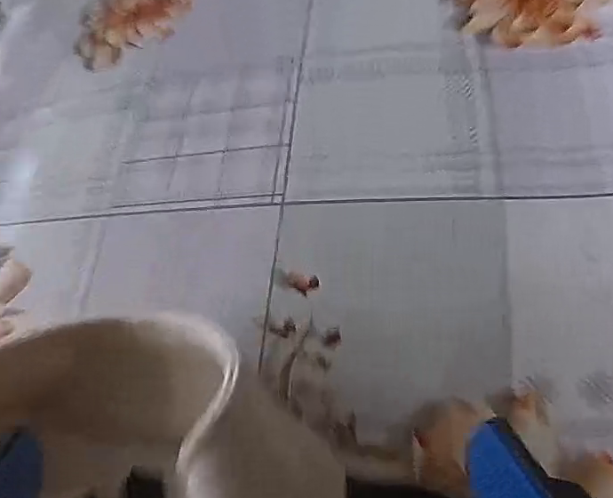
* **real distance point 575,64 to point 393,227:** 13.5 cm
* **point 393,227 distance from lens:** 23.9 cm
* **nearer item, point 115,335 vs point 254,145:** Point 115,335
